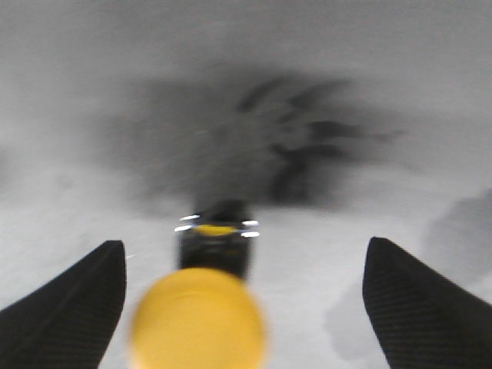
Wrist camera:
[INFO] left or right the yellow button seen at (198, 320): left
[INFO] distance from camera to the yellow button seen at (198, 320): 9.5 cm
